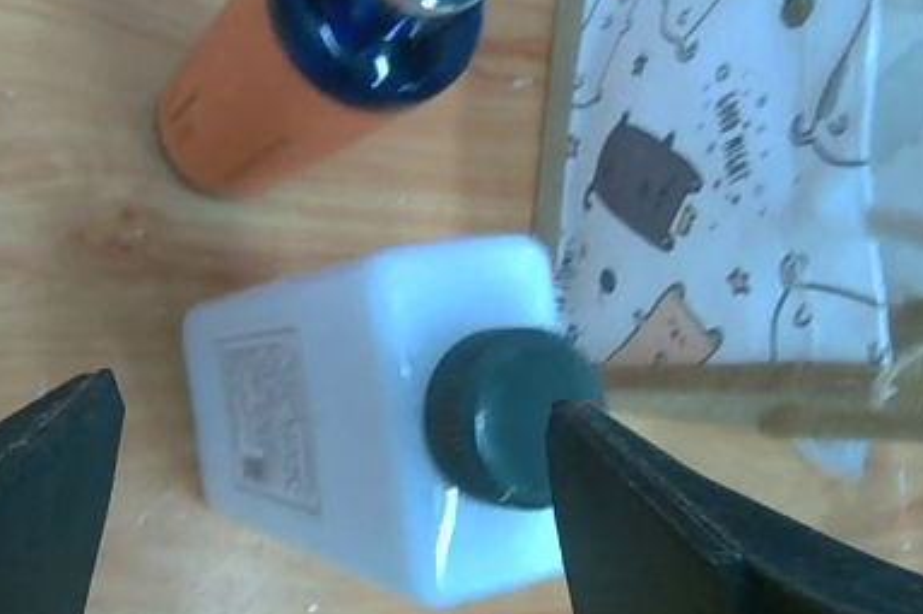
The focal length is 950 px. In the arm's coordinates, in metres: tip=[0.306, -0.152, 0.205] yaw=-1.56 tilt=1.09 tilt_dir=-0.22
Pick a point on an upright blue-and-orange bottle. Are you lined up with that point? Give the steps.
Upright blue-and-orange bottle: pixel (275, 95)
Spot straight below the gripper: (115, 426)
Gap right in the image ≈ 0.016 m
Gap up in the image ≈ 0.083 m
Image right, in the arm's axes = (cos(yaw), sin(yaw)) = (cos(-1.56), sin(-1.56)) = (0.011, -1.000)
Image up, in the arm's axes = (-sin(yaw), cos(yaw)) = (1.000, 0.011)
Move = gap right · image right + gap up · image up = 0.016 · (0.011, -1.000) + 0.083 · (1.000, 0.011) = (0.083, -0.015) m
New position = tip + move = (0.306, -0.152) + (0.083, -0.015) = (0.389, -0.167) m
Length of the move = √(0.083² + (-0.015)²) = 0.084 m
Lined up (within 0.02 m)? 0.084 ≥ 0.02, so no
